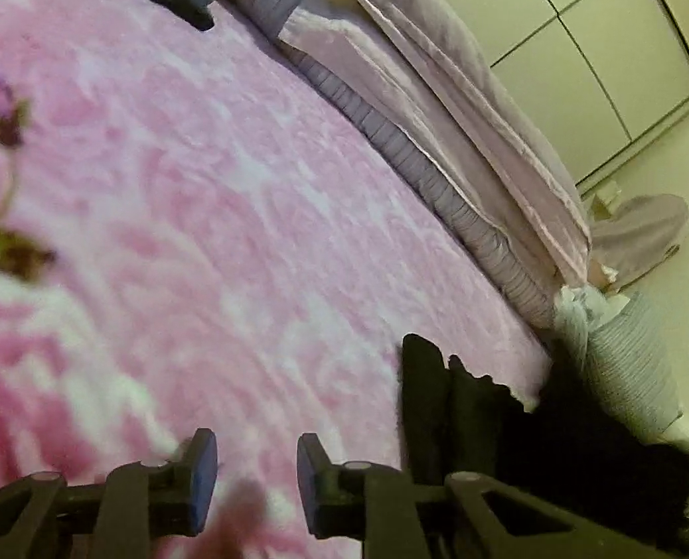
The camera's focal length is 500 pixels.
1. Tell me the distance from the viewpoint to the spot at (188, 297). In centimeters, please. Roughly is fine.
20 cm
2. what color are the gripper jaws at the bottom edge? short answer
black / dark grey
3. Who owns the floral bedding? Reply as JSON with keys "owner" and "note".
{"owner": null, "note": "can't tell from the photo"}
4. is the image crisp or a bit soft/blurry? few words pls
a bit soft and blurry
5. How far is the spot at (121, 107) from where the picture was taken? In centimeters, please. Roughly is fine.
25 cm
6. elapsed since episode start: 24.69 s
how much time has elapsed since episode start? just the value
24.69 s
